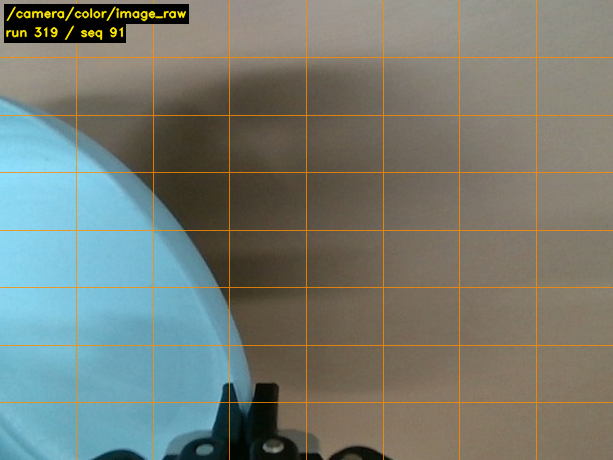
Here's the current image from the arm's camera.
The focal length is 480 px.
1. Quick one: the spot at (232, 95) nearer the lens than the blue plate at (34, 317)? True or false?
False
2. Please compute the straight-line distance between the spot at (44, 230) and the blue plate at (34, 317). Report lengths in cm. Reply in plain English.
4.7 cm
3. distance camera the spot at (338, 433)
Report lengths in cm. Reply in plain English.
Maybe 32.8 cm.
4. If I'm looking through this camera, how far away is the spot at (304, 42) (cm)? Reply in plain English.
Roughly 23.6 cm.
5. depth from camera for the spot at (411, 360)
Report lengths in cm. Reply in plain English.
Around 30.0 cm.
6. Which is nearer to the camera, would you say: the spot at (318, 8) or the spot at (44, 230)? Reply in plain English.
That would be the spot at (44, 230).
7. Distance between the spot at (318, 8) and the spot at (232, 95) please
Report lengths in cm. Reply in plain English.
Best guess: 6.1 cm.
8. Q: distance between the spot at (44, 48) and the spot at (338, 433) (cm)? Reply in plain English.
30.0 cm or so.
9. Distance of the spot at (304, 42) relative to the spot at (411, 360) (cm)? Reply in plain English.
roughly 19.8 cm
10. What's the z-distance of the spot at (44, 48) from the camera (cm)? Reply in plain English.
About 24.8 cm.
